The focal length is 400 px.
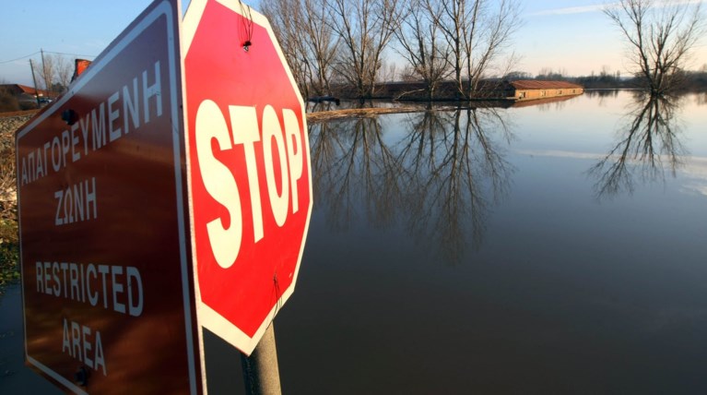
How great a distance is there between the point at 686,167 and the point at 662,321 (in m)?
7.66

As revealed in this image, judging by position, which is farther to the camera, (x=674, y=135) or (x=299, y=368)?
(x=674, y=135)

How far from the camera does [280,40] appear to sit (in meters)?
33.2

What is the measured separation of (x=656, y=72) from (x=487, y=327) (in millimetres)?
41744

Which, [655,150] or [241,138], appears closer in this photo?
[241,138]

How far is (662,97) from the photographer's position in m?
32.7

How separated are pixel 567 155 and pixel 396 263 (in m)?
8.10

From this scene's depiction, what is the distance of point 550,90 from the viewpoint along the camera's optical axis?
127ft

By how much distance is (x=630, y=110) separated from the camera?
23.3 m

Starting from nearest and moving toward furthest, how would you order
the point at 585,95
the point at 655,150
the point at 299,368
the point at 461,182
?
the point at 299,368 < the point at 461,182 < the point at 655,150 < the point at 585,95

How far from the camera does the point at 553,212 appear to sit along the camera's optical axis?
5820 mm

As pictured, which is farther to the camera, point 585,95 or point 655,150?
point 585,95

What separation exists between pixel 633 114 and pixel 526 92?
1344 cm

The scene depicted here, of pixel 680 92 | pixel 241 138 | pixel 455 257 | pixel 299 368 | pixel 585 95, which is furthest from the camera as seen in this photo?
pixel 585 95

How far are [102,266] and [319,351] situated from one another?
2.29 meters

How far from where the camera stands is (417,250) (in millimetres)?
4574

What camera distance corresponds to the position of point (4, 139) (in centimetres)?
886

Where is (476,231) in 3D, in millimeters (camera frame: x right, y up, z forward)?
(1583, -434, 5129)

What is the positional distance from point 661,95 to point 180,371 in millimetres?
43995

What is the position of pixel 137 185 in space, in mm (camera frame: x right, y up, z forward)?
(-378, 22, 695)

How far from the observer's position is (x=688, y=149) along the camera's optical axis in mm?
10727

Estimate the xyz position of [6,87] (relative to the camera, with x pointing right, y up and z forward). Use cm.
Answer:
(-3698, 1175, 4238)

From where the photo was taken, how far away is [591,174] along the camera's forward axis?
8227 millimetres
